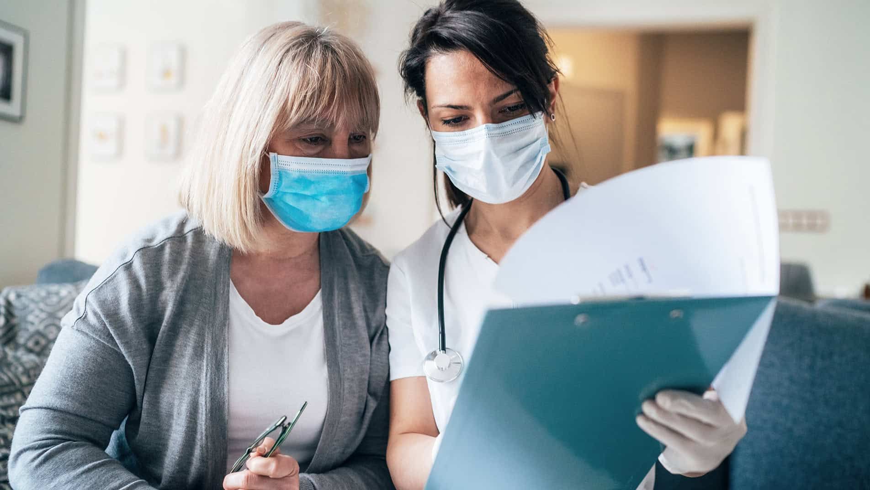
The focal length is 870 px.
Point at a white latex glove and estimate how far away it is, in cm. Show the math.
Location: (691, 430)
Edge pixels: (641, 407), (734, 449)
Size in pixels = sqrt((734 - 641)^2 + (449 - 407)^2) = 102 px
Actual size: about 9.7 cm
Distance = focal length * actual size / size in pixels = 870 * 9.7 / 102 = 82.7 cm
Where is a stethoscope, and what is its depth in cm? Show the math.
Location: (445, 355)
Edge pixels: (426, 376), (553, 169)
Size in pixels = sqrt((553 - 426)^2 + (376 - 169)^2) = 243 px
Actual size: about 29.9 cm
Distance = focal length * actual size / size in pixels = 870 * 29.9 / 243 = 107.0 cm
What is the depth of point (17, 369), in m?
1.21
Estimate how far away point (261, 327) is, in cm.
112.0
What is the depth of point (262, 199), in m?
1.11
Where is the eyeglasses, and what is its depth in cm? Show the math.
Location: (265, 434)
Edge pixels: (230, 471), (307, 406)
Size in pixels = sqrt((307 - 230)^2 + (471 - 406)^2) = 101 px
Actual size: about 11.4 cm
Distance = focal length * actual size / size in pixels = 870 * 11.4 / 101 = 98.2 cm
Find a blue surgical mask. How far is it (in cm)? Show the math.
Location: (494, 157)
Edge pixels: (437, 167), (549, 148)
Size in pixels = sqrt((549 - 437)^2 + (167 - 148)^2) = 114 px
Actual size: about 14.3 cm
Distance = focal length * actual size / size in pixels = 870 * 14.3 / 114 = 109.1 cm
